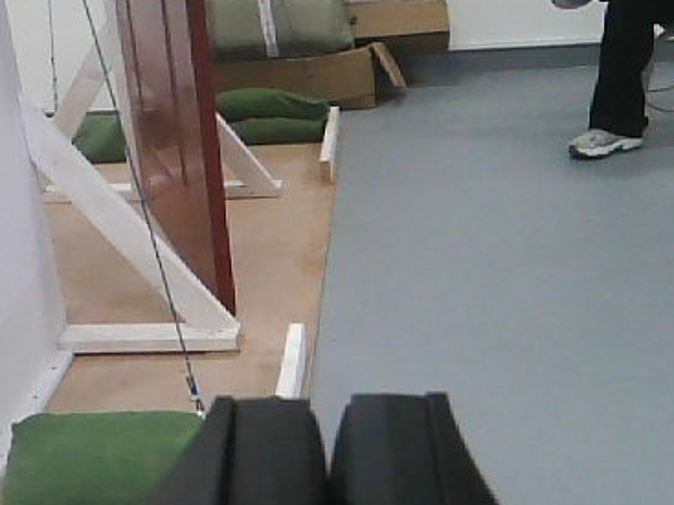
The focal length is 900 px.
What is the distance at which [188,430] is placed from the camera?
1400 mm

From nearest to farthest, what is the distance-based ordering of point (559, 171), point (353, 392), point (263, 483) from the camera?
point (263, 483), point (353, 392), point (559, 171)

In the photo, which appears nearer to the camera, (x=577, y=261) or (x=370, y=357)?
(x=370, y=357)

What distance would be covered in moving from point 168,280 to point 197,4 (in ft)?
1.879

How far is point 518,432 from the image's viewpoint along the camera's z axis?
166.1 cm

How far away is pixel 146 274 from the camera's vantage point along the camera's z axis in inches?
75.69

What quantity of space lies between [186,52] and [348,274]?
72.2cm

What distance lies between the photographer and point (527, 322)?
2.029 meters

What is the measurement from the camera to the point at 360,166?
3.104 metres

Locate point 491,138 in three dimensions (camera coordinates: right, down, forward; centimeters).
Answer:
(55.9, -41.3, 329.0)

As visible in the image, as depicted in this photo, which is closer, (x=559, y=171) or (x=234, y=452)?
(x=234, y=452)

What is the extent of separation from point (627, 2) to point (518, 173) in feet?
2.098

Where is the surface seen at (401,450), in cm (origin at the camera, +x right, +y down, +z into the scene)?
(0.8, 2.3, 10.7)

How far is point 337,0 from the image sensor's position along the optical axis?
12.101 ft

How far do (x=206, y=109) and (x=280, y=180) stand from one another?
0.969m

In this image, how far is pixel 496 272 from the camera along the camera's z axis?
7.448 feet

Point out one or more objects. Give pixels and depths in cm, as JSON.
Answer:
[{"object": "brown door", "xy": [169, 68], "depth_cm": 207.7}]

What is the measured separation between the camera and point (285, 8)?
360.3 centimetres
